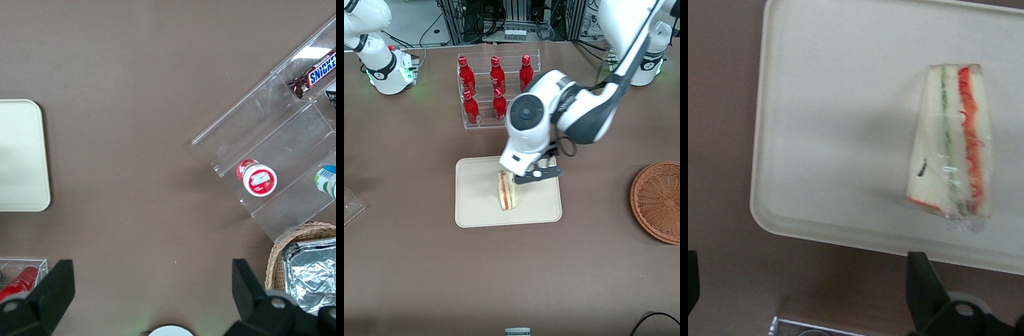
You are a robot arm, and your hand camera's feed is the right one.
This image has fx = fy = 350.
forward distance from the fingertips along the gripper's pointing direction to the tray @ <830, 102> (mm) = 206
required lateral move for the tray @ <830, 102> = right
